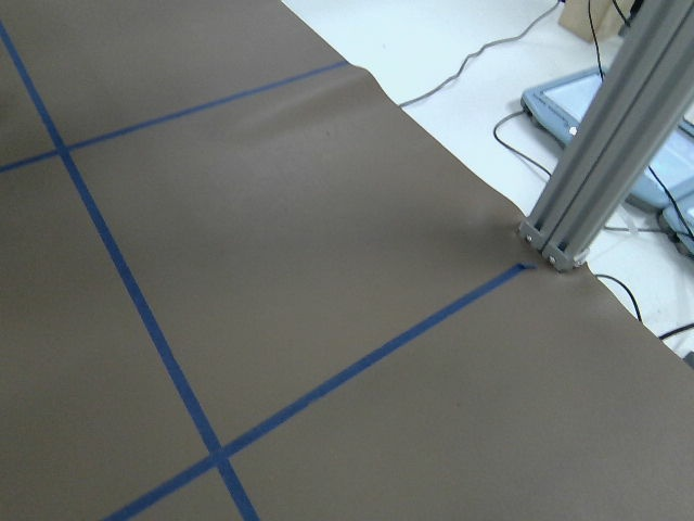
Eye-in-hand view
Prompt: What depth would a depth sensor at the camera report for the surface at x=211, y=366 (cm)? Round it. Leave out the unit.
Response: 43

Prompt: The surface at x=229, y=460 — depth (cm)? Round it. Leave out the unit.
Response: 38

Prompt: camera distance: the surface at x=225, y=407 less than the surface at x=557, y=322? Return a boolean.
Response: True

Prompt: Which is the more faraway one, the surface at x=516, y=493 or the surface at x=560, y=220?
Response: surface at x=560, y=220

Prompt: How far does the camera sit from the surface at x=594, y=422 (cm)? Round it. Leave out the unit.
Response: 43

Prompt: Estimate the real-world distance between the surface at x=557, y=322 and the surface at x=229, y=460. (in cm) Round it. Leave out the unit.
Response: 32

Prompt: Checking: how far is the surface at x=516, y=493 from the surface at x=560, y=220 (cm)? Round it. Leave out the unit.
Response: 26

